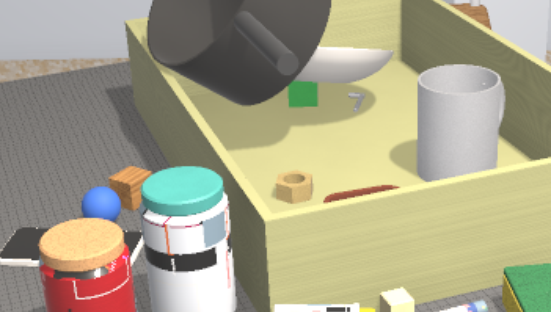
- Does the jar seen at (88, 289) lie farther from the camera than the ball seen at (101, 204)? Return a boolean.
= false
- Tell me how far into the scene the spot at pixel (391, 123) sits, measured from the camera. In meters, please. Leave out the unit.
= 1.39
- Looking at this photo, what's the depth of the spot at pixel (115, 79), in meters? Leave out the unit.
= 1.60
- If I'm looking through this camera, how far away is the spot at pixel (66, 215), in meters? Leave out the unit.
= 1.22
